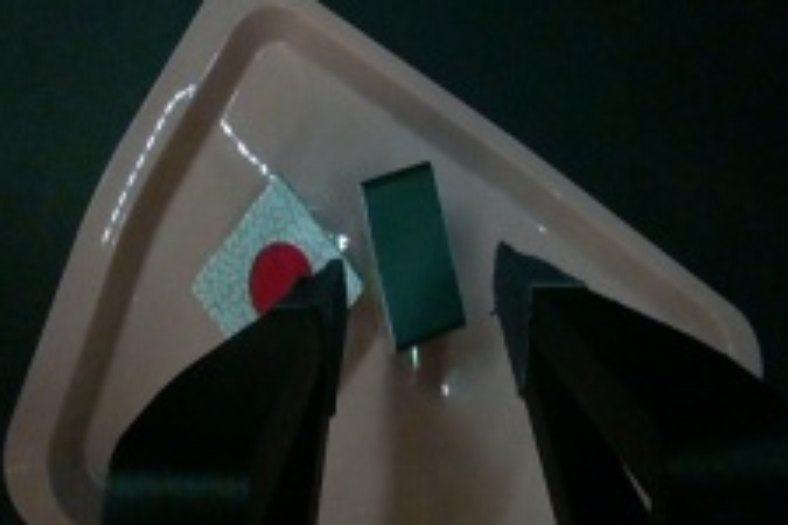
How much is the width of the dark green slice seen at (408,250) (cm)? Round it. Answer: around 2 cm
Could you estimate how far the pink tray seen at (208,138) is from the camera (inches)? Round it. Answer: around 7 in
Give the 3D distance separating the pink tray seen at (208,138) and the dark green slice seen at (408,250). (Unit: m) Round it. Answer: around 0.08 m
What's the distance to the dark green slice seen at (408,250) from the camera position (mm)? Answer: around 151 mm
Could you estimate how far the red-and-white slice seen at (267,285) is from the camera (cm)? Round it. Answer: around 16 cm
